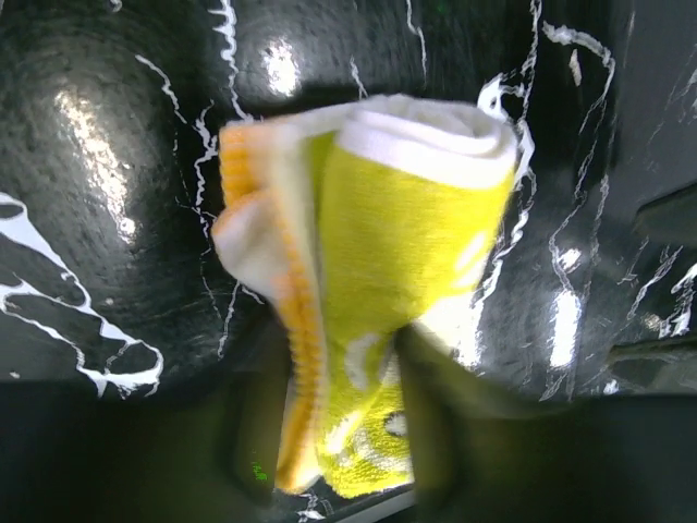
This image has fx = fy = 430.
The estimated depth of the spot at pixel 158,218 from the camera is 13.0 cm.
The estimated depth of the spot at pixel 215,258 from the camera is 14.1 cm.
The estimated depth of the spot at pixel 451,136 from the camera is 10.1 cm.
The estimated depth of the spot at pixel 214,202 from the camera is 13.3 cm.
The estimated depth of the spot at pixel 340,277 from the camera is 11.2 cm.
